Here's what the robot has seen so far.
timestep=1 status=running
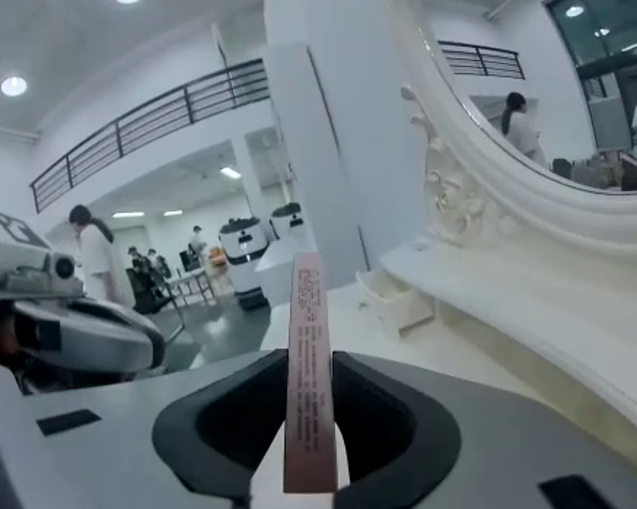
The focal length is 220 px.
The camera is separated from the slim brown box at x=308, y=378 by 0.1 m.
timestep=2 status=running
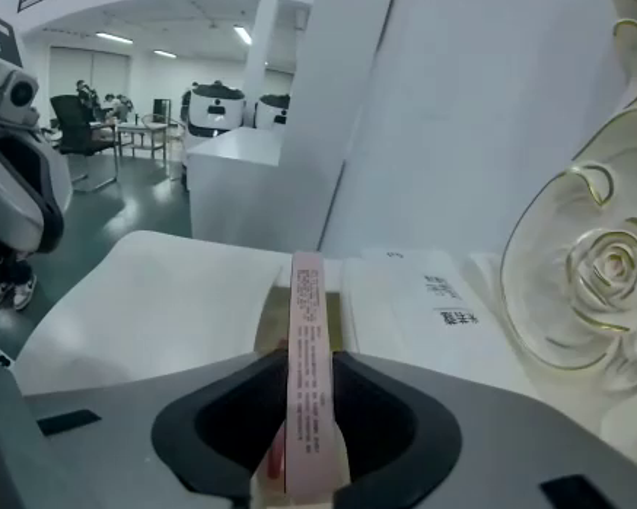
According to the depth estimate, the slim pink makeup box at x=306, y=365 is 0.1 m from the camera.
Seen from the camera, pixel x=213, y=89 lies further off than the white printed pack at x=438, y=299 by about 1.4 m.
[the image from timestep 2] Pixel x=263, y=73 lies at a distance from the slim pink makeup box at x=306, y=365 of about 3.1 m.
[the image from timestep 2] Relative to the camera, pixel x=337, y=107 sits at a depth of 0.7 m.
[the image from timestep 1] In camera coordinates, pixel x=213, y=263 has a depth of 3.7 m.
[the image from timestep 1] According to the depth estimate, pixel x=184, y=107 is 2.8 m from the camera.
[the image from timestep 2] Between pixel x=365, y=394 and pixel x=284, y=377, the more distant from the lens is pixel x=284, y=377.
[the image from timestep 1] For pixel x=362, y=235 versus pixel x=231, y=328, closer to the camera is pixel x=362, y=235.
